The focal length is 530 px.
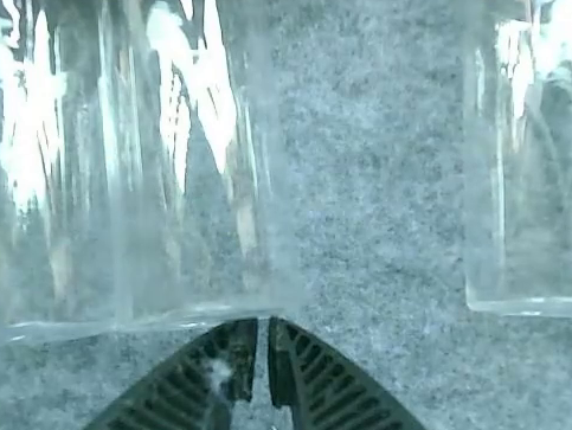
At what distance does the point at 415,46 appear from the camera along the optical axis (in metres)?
0.148

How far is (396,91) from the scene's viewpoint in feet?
0.478

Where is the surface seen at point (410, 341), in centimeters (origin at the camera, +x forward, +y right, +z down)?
(13.3, 3.1, 3.2)

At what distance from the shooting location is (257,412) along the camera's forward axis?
0.440 feet

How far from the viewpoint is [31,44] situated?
134 millimetres

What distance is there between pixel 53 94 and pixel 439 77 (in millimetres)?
102

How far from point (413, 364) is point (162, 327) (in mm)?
65

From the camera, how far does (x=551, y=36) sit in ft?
0.472

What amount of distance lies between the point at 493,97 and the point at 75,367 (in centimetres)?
13.1

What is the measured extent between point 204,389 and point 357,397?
0.094 ft

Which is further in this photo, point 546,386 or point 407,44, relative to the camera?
point 407,44

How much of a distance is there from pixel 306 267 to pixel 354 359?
27 millimetres

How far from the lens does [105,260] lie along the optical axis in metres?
0.145

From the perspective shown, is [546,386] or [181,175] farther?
[181,175]

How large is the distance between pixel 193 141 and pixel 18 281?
0.198 feet

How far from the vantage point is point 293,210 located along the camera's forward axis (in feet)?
0.467

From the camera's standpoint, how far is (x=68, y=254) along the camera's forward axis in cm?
14.7

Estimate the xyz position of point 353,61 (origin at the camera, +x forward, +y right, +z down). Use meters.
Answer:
(0.149, 0.019, -0.043)

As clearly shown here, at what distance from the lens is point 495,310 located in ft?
0.434

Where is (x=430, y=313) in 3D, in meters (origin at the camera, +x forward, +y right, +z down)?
(0.134, 0.037, 0.025)
